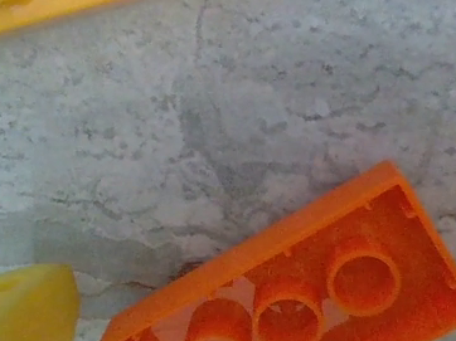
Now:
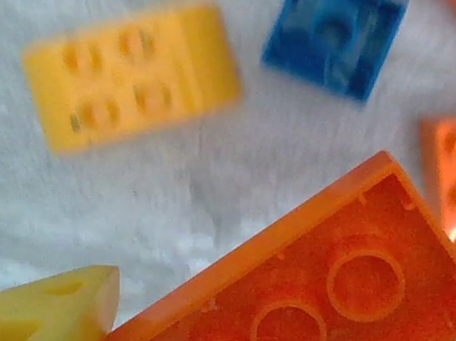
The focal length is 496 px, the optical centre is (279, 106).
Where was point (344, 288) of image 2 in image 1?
moved
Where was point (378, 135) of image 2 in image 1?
out of view
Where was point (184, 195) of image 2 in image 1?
[171, 133]
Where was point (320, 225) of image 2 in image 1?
moved
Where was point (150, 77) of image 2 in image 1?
out of view
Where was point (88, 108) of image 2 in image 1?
out of view
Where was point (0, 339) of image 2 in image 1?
on the gripper
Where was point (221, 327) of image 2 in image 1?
moved
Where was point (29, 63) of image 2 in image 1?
out of view
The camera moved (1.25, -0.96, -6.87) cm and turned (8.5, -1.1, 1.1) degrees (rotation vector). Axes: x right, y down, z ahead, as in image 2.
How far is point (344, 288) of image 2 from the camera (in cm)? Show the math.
In image 1: it moved, so can't triangulate
Depth by eye: about 8.1 cm
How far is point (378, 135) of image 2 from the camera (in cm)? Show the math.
In image 1: out of view, so can't triangulate
Depth by eye: about 16.0 cm
